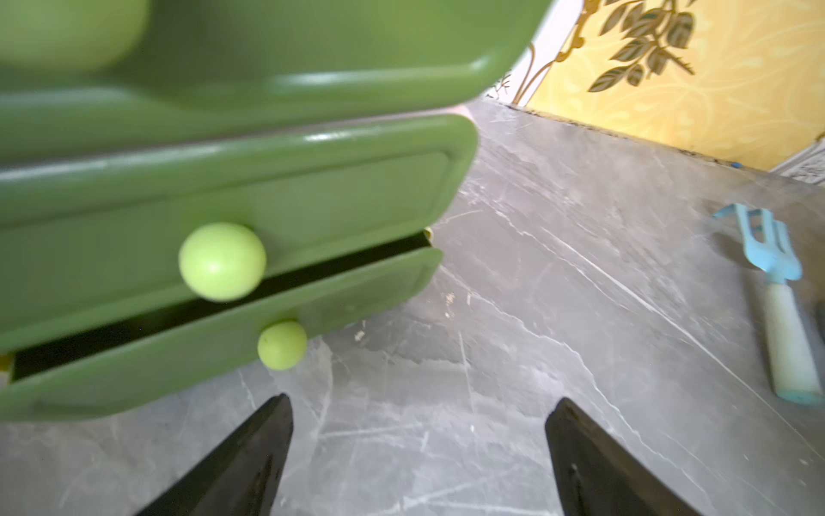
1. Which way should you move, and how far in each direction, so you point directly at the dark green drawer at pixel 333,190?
left: 0.028 meters, up: 0.060 meters
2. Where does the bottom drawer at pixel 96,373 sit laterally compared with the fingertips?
left: 0.126 meters
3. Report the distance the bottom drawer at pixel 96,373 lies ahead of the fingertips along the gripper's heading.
0.019 meters
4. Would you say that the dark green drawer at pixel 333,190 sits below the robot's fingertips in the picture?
no
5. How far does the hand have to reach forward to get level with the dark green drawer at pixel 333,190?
0.037 meters
